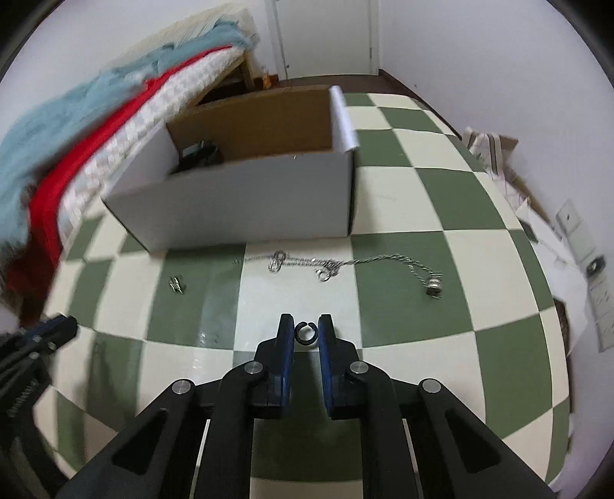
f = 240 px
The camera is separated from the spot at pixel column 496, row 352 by 11 cm.
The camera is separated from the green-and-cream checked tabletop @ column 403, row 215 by 17 cm.
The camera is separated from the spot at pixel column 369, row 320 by 13 cm.
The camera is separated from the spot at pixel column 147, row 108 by 47 cm.
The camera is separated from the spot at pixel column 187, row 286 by 16 cm.
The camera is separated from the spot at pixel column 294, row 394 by 12 cm.
